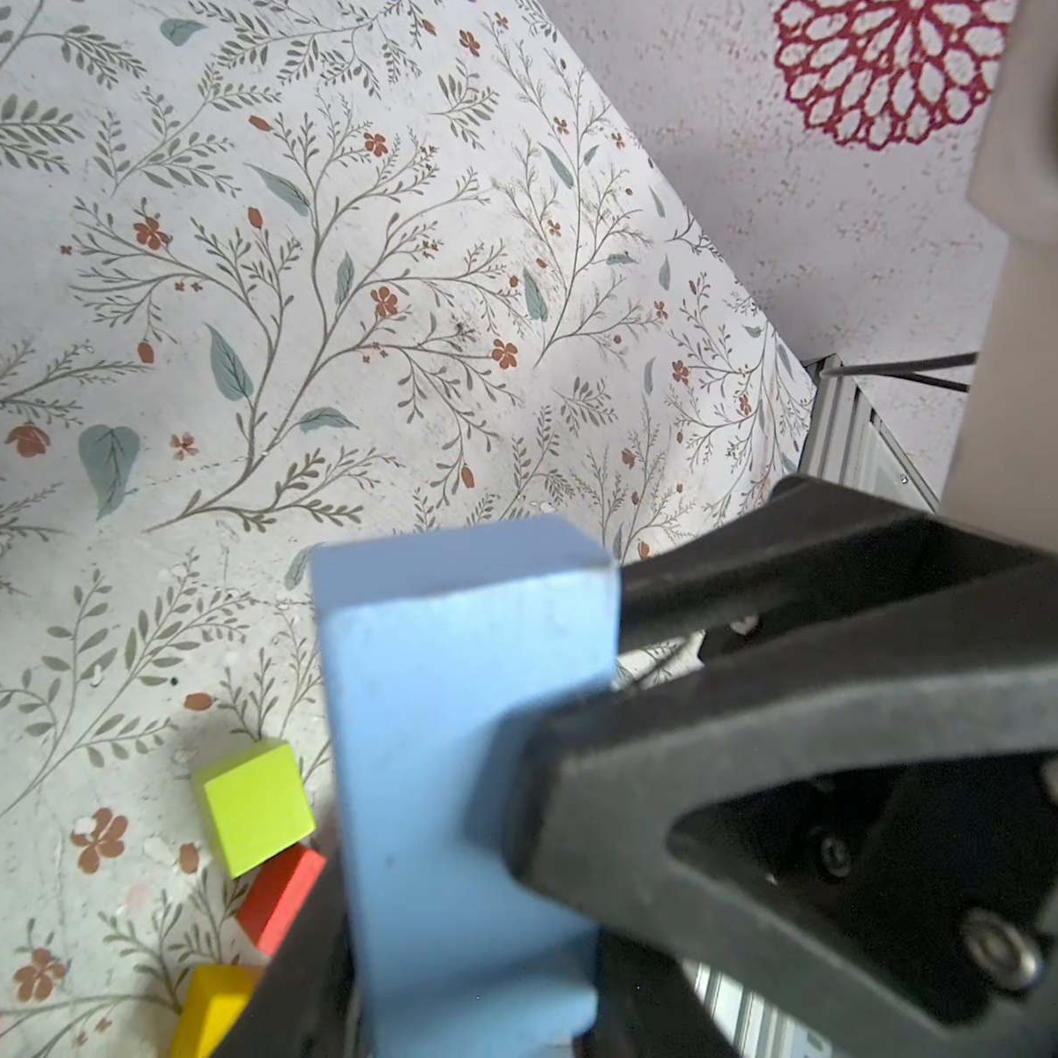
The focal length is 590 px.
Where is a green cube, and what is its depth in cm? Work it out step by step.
Location: (253, 795)
Endpoints: (238, 754), (275, 854)
Size in the image = √((275 − 238)² + (854 − 754)²) = 107 px
Physical size ≈ 3.3 cm
Distance from the camera = focal length × physical size ÷ size in the image = 590 × 3.3 ÷ 107 = 18.2 cm
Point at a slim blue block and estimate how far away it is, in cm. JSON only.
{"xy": [470, 622], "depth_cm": 5.7}
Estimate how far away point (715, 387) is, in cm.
45.1
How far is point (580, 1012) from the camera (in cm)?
7.4
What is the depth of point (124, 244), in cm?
23.3
